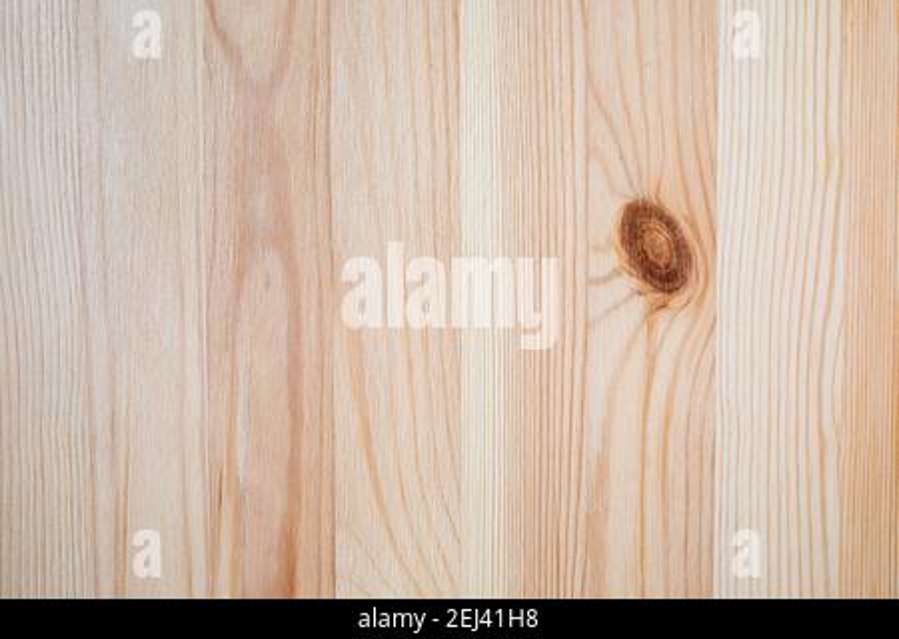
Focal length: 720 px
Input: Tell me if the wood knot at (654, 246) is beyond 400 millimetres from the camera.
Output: No
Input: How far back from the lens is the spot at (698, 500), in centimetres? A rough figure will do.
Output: 21
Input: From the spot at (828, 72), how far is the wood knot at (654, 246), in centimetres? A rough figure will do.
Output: 7
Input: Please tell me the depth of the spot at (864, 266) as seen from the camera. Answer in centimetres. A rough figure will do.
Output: 20
